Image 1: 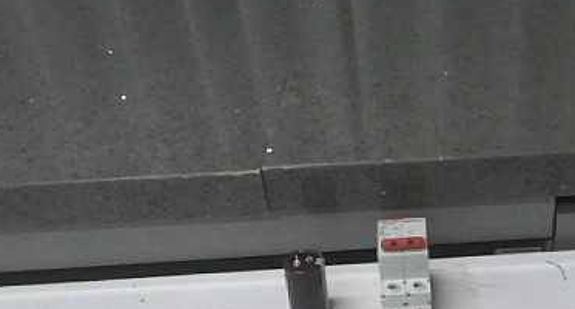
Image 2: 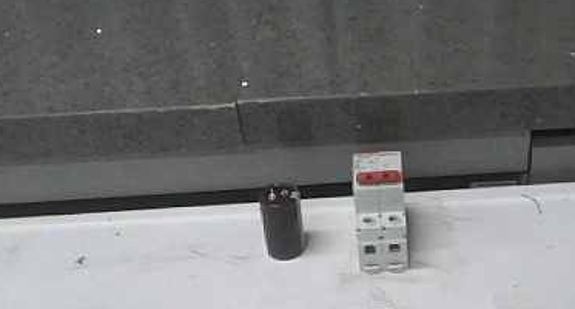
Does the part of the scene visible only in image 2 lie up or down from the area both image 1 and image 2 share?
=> down
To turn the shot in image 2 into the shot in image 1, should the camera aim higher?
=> yes
